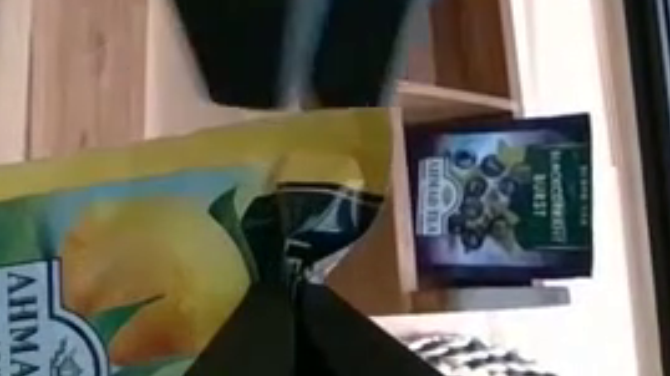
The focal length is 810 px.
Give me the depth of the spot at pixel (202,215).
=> About 0.110 m
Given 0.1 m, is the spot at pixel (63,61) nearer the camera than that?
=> No
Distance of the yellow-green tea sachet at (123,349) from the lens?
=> About 0.106 m
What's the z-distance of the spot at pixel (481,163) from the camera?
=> About 0.336 m
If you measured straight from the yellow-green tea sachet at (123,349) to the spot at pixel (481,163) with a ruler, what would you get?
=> About 0.247 m
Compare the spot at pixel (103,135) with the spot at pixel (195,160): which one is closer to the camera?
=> The spot at pixel (195,160)
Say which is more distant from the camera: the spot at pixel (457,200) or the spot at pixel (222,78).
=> The spot at pixel (457,200)
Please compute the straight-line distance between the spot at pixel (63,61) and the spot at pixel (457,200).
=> About 0.163 m
